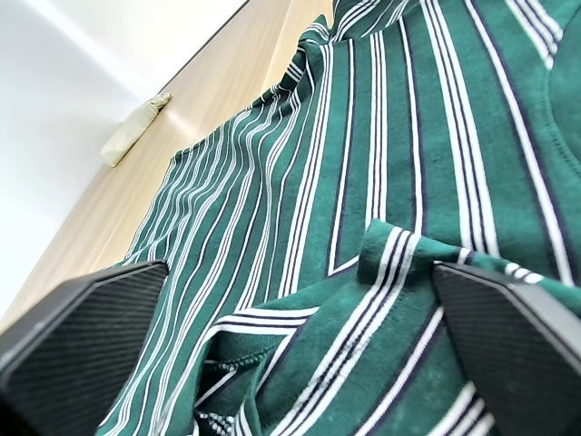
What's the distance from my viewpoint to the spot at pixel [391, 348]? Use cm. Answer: 9.3
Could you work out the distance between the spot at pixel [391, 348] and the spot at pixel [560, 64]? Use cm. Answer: 13.2
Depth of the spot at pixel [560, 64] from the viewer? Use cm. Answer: 10.9
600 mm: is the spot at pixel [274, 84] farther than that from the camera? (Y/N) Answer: N
